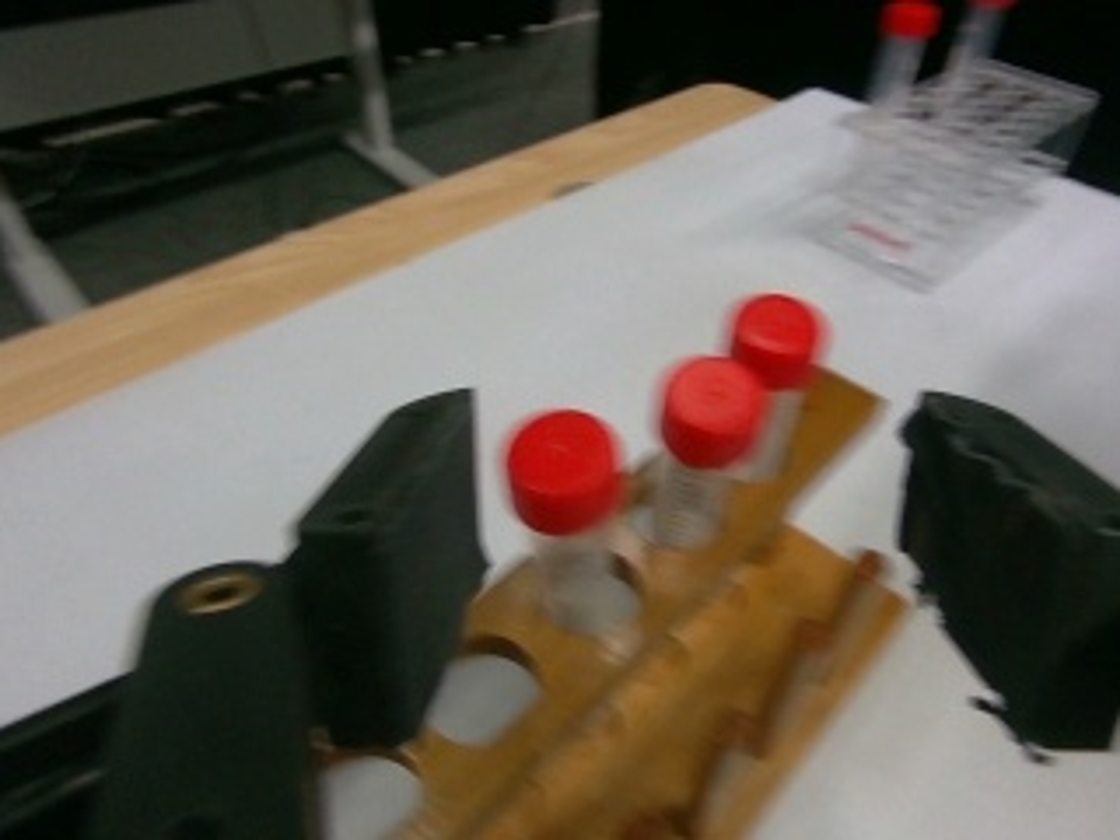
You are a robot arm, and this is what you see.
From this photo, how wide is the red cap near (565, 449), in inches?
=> 0.7 inches
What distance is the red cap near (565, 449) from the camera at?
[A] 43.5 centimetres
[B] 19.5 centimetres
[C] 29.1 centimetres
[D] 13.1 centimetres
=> [D]
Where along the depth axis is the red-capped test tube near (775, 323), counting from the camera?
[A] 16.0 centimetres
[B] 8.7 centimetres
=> [A]
